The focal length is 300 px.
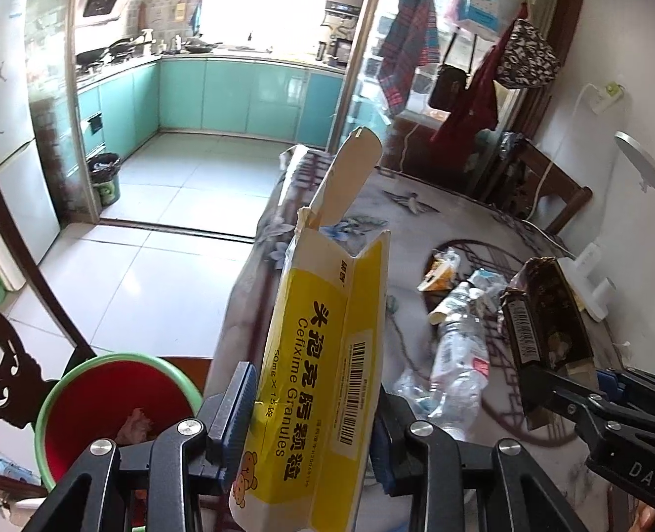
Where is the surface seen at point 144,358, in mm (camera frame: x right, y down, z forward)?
(-234, 117, 329)

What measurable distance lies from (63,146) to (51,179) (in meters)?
0.25

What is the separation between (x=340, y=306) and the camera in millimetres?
110

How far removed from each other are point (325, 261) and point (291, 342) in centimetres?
3.2

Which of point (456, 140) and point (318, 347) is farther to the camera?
point (456, 140)

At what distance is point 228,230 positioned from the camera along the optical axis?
155.5cm

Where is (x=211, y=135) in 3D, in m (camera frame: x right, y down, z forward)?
(-1.011, -1.192, 2.416)

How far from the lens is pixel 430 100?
97.3 centimetres

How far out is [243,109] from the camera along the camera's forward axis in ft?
7.51

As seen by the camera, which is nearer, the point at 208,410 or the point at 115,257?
the point at 208,410

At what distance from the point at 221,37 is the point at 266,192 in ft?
5.66

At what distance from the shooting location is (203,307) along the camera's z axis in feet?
3.87

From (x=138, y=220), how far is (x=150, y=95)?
4.371ft

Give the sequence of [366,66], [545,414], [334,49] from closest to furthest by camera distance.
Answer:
[545,414] < [366,66] < [334,49]

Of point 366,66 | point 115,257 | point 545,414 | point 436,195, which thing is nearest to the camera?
point 545,414

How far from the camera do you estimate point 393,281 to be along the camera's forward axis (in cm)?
43.1

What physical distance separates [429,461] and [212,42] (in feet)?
9.81

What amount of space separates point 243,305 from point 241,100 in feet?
8.05

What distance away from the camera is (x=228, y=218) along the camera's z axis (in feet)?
5.33

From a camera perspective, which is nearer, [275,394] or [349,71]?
[275,394]

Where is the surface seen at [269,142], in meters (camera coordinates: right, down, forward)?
(-0.485, -1.096, 2.500)

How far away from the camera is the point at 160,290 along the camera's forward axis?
46.48 inches

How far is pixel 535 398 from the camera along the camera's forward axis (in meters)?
0.12
